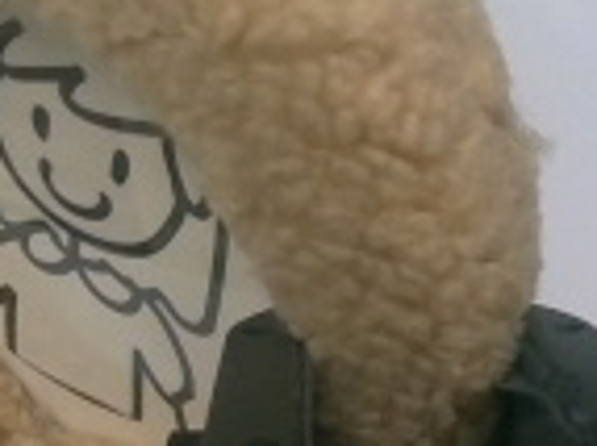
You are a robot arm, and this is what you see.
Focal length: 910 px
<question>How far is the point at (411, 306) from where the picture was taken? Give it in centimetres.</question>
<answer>It's about 8.7 centimetres away.</answer>
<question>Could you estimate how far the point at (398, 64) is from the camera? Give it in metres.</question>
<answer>I'd say 0.081 metres.</answer>
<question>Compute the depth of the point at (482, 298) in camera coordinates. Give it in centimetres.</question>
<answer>Its depth is about 8.8 centimetres.</answer>
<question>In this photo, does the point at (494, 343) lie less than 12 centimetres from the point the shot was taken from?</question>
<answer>yes</answer>
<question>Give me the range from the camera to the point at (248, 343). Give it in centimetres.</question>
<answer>9.4 centimetres from the camera.</answer>
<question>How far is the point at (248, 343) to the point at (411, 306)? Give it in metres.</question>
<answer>Straight line: 0.018 metres.</answer>
